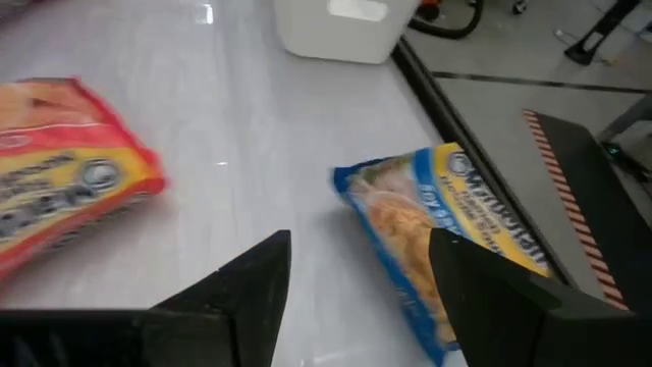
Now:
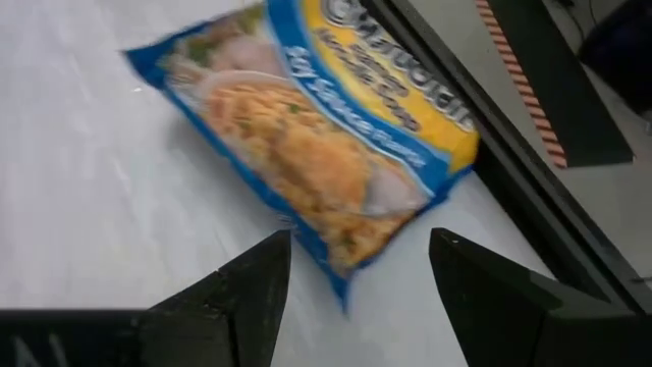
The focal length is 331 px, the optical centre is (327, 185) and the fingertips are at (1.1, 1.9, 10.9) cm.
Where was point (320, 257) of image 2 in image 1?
[426, 329]
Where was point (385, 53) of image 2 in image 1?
[485, 201]
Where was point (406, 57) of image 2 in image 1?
[500, 207]
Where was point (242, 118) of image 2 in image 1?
[392, 222]
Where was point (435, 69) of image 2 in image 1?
[518, 219]
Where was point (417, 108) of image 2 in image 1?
[505, 244]
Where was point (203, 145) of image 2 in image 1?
[351, 231]
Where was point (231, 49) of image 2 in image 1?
[388, 178]
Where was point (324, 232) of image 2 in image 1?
[434, 311]
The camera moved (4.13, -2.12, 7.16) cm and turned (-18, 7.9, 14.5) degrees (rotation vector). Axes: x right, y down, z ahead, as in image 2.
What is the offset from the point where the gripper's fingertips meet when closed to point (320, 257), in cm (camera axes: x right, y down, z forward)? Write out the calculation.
In image 1: (426, 329)
Lens distortion: small
Without the rotation = (426, 329) rotated by (18, -7.9, -14.5) degrees = (390, 195)
Shift in x = 390 − 320 = 70 px
Pixels from centre = 390 − 327 = 63 px
Depth = (focal length × move right − pixels from centre × move ahead) / shift = (331 × 4.13 − 63 × 7.16) / 70 = (1367.03 − 451.08) / 70 = 915.95 / 70 = 13.1 cm
Right of the camera = (x − centre x) × depth / focal length = (320 − 327) × 13.1 / 331 = -0.3 cm
Down from the camera = (y − centre y) × depth / focal length = (257 − 185) × 13.1 / 331 = 2.8 cm
From the fingertips = (right, down, depth) − fingertips = (-0.3, 2.8, 13.1) − (1.1, 1.9, 10.9) = (-1.4, 0.9, 2.2) cm
Between the fingers? no
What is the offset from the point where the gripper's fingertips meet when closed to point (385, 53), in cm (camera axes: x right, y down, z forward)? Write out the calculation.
In image 1: (485, 201)
Lens distortion: small
Without the rotation = (485, 201) rotated by (18, -7.9, -14.5) degrees = (425, 63)
Shift in x = 425 − 385 = 40 px
Pixels from centre = 425 − 327 = 98 px
Depth = (focal length × move right − pixels from centre × move ahead) / shift = (331 × 4.13 − 98 × 7.16) / 40 = (1367.03 − 701.68) / 40 = 665.35 / 40 = 16.6 cm
Right of the camera = (x − centre x) × depth / focal length = (385 − 327) × 16.6 / 331 = 2.9 cm
Down from the camera = (y − centre y) × depth / focal length = (53 − 185) × 16.6 / 331 = -6.6 cm
From the fingertips = (right, down, depth) − fingertips = (2.9, -6.6, 16.6) − (1.1, 1.9, 10.9) = (1.8, -8.5, 5.7) cm
Between the fingers? no
